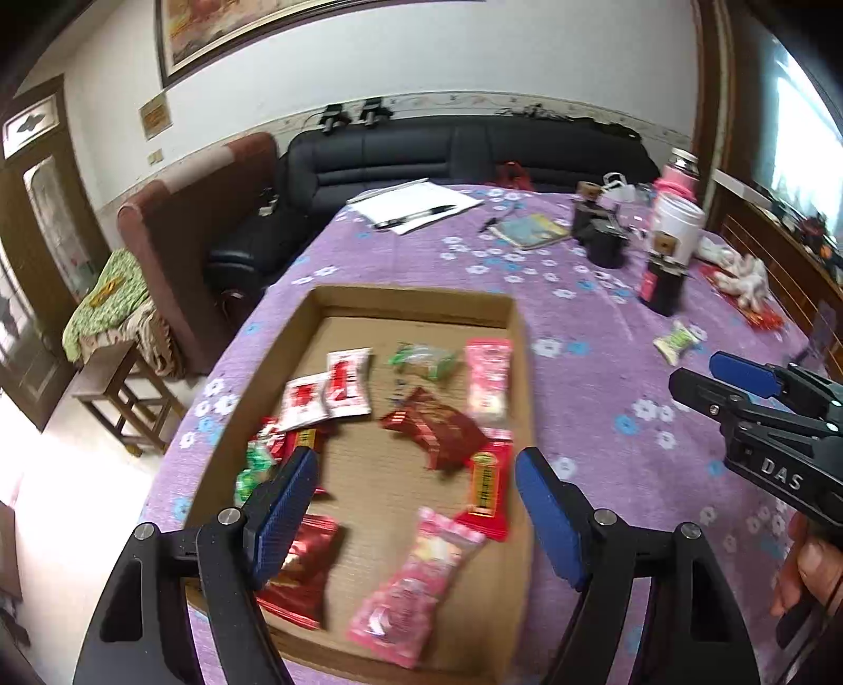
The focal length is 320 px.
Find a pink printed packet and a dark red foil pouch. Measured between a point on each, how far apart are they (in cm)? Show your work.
Pink printed packet: pixel (488, 380), depth ≈ 24.1 cm
Dark red foil pouch: pixel (434, 427), depth ≈ 20.2 cm
Offset in the image plane ≈ 5.2 cm
Depth offset = 24.1 − 20.2 = 3.9 cm
Total distance = √(offset in the image plane² + depth offset²) = √(5.2² + 3.9²) = 6.5 cm
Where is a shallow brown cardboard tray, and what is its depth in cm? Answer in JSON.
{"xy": [517, 337], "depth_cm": 26.2}
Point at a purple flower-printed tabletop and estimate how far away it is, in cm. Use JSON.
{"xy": [595, 421], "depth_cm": 22.9}
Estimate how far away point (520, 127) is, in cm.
109.6
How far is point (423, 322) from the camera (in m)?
0.32
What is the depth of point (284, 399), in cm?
24.5
